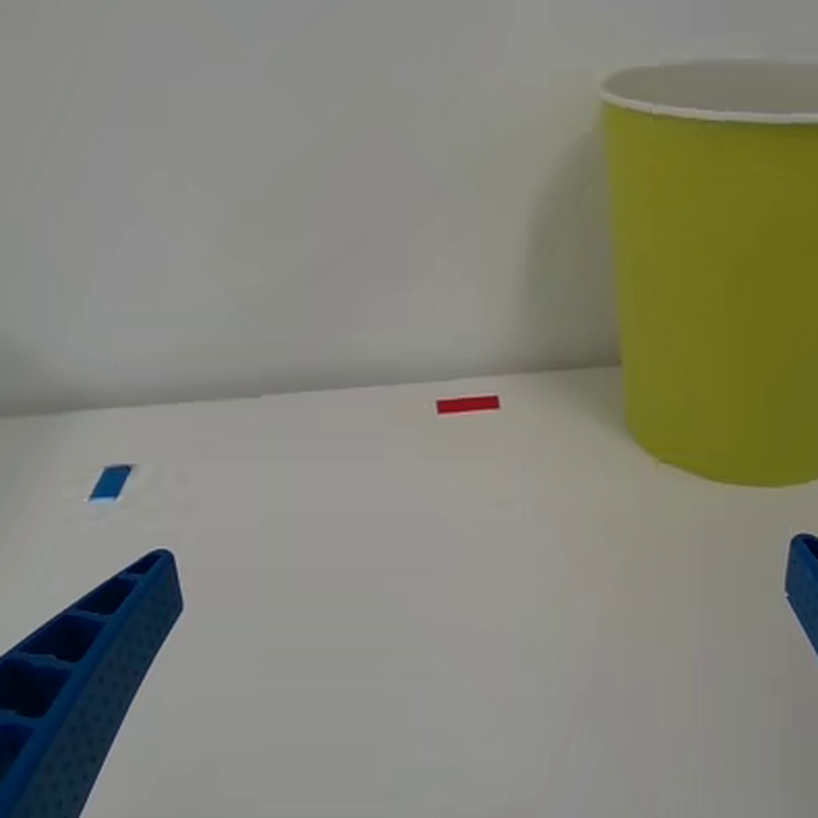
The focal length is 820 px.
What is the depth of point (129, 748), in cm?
34.7
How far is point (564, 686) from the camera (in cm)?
36.9
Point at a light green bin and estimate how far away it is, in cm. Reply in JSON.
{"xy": [777, 268], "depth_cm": 41.9}
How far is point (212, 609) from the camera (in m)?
0.423
